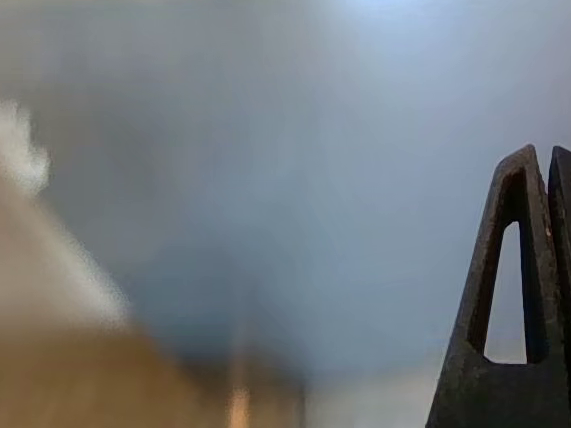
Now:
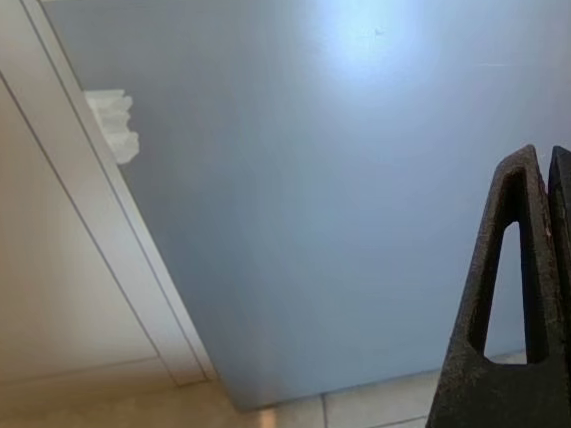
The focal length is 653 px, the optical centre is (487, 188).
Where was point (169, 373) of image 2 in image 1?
[134, 348]
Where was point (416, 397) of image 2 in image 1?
[400, 384]
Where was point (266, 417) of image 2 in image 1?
[239, 397]
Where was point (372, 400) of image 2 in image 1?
[353, 384]
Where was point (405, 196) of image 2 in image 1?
[388, 209]
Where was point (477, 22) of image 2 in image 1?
[482, 30]
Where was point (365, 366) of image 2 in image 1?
[345, 355]
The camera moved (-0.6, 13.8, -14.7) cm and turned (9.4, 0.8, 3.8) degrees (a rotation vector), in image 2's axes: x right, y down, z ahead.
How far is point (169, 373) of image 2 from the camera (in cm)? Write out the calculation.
Same point in image 1: (134, 348)
Lens distortion: small
Corrected for the turn = (134, 348) rotated by (-9.4, -0.8, -3.8) degrees = (116, 495)
Disparity in y = 495 − 373 = 122 px
Pixels from centre = 495 − 188 = 307 px
Depth = (focal length × move down − pixels from centre × move ahead) / disparity = (653 × 13.8 − 307 × (-14.7)) / 122 = (9011.4 − (-4512.9)) / 122 = 13524.3 / 122 = 110.9 cm
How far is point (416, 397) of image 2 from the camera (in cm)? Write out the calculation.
Same point in image 1: (400, 384)
Lens distortion: small
Corrected for the turn = (400, 384) rotated by (-9.4, -0.8, -3.8) degrees = (402, 515)
Disparity in y = 515 − 397 = 118 px
Pixels from centre = 515 − 188 = 327 px
Depth = (focal length × move down − pixels from centre × move ahead) / disparity = (653 × 13.8 − 327 × (-14.7)) / 118 = (9011.4 − (-4806.9)) / 118 = 13818.3 / 118 = 117.1 cm
